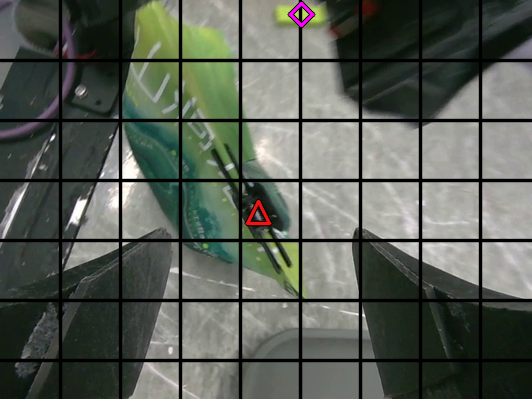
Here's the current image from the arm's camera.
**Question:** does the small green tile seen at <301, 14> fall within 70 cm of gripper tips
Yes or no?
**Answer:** Yes.

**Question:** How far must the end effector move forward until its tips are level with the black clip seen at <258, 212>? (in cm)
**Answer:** Around 5.0 cm.

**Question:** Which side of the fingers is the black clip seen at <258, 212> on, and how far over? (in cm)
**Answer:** Left by 0.4 cm.

